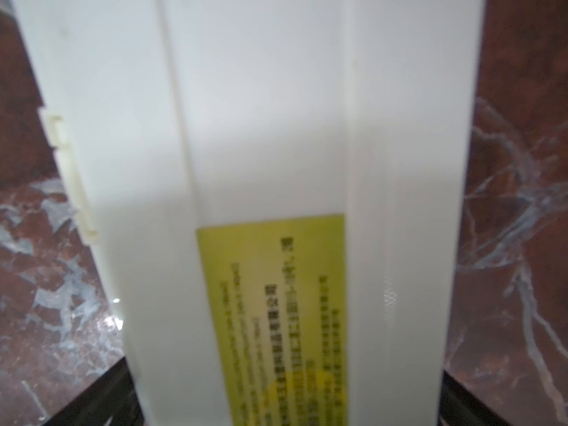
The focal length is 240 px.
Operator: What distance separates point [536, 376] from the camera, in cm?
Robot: 10.4 centimetres
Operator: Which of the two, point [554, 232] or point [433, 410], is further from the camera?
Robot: point [554, 232]
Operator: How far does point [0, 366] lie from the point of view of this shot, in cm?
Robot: 9.4 centimetres
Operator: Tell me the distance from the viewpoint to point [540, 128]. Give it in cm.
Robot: 7.9 centimetres
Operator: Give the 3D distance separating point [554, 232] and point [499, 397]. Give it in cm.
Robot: 6.9 centimetres
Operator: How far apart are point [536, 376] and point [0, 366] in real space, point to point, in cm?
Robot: 22.4 centimetres
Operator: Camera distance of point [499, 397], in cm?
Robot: 10.6 centimetres
